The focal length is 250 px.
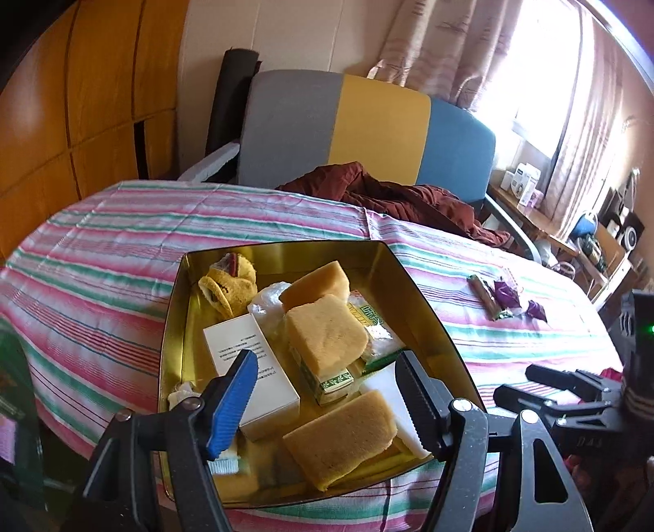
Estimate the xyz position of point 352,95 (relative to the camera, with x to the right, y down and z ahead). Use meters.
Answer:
(0.108, -0.750, 0.780)

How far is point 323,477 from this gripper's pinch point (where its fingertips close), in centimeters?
9.6

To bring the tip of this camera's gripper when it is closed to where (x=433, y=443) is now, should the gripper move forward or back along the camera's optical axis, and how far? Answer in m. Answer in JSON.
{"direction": "back", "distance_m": 0.063}

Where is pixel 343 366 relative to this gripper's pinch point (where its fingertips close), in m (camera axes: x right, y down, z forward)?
(0.015, 0.031, 0.068)

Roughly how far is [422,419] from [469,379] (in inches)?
6.56

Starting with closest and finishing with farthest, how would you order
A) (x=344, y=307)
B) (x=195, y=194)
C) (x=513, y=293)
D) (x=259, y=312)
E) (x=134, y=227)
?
(x=344, y=307) → (x=259, y=312) → (x=513, y=293) → (x=134, y=227) → (x=195, y=194)

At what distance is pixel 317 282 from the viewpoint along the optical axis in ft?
0.793

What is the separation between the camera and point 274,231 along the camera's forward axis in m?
0.418

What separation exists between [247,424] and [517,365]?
0.378 metres

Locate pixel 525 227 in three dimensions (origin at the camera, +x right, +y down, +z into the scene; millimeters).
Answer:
(944, -277, 881)

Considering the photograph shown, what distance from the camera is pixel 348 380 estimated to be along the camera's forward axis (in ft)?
0.682

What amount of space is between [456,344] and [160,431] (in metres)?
0.334

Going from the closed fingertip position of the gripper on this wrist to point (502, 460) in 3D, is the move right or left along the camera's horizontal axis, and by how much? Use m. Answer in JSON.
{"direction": "right", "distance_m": 0.065}

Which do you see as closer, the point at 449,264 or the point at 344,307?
the point at 344,307

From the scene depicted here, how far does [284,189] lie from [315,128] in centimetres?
44.3

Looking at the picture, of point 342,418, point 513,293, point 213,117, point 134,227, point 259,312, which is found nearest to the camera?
point 342,418

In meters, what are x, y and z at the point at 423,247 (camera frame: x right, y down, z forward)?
(0.193, -0.076, 0.465)

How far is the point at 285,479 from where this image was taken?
16.5cm

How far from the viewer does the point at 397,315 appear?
1.039 ft

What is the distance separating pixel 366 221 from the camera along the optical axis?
493 millimetres

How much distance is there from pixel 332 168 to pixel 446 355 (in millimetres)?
561

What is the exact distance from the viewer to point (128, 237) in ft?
1.173

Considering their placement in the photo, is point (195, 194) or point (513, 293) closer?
point (513, 293)

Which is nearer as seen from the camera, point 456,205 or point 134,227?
point 134,227

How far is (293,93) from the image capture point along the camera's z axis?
778 mm

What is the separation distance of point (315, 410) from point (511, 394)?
6.66 inches

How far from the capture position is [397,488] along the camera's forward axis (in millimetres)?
167
